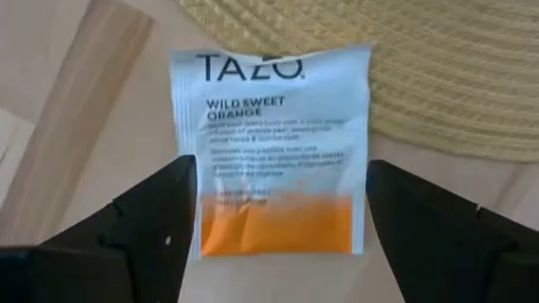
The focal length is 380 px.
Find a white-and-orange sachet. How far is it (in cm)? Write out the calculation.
Position in the image: (271, 152)
Endpoints: (270, 59), (273, 253)
Span in the image = √((273 - 270)² + (253 - 59)²) = 194 px
Physical span ≈ 7.0 cm
Distance from the camera = focal length × physical span / span in the image = 380 × 7.0 / 194 = 13.7 cm
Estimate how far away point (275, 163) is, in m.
0.13
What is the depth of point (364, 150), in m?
0.13
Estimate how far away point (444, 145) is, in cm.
13.4
